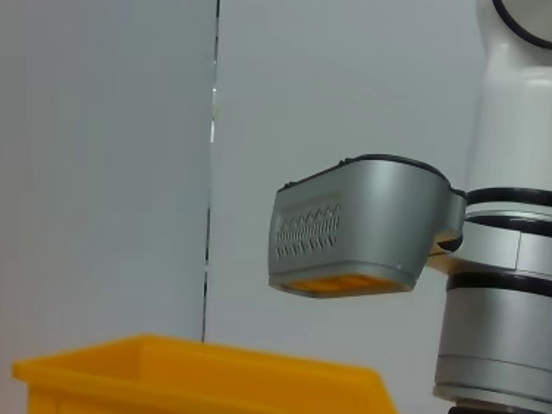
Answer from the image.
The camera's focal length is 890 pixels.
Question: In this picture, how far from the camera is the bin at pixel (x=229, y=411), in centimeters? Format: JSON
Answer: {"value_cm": 46.7}

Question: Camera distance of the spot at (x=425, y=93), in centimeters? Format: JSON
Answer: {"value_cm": 91.3}

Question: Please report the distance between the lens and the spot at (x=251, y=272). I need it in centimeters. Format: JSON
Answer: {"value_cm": 97.1}

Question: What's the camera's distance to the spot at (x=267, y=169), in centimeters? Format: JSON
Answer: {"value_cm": 96.5}

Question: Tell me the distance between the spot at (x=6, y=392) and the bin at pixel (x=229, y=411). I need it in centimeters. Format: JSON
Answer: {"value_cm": 28.5}

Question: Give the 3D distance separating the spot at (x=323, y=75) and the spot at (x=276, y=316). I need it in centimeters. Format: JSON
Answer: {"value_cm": 26.1}

